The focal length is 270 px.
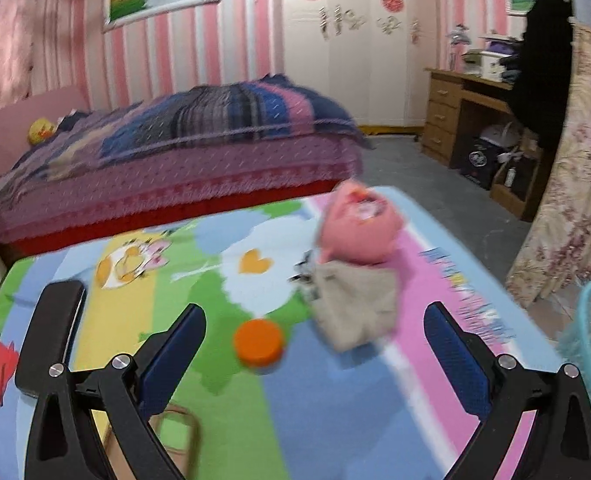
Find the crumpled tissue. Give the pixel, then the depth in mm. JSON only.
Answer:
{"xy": [357, 307], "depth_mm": 208}

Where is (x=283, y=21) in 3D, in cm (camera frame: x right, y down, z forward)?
(-13.3, -175.4, 163.2)

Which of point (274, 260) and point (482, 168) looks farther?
point (482, 168)

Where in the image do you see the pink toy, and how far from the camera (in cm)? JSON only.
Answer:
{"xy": [359, 229], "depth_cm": 23.5}

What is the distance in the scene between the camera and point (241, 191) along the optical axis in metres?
0.988

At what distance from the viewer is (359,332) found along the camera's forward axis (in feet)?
0.623

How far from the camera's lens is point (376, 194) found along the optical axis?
0.814 ft

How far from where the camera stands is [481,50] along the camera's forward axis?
129.9cm

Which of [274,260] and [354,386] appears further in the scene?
[274,260]

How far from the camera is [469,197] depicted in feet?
4.511

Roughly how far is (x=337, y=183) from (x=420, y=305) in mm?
857

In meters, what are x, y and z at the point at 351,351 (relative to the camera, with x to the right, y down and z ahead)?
(0.043, 0.088, 0.195)

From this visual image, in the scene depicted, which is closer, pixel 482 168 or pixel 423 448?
pixel 423 448

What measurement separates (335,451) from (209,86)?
2.730 metres

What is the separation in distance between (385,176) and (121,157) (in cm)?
146.4

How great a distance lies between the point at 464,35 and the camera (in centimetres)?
125.7

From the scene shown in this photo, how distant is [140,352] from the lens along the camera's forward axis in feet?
0.239

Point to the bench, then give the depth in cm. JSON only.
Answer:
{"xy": [357, 411], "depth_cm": 15.6}

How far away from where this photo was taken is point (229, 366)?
7.52 inches

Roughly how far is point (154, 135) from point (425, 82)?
2518 mm
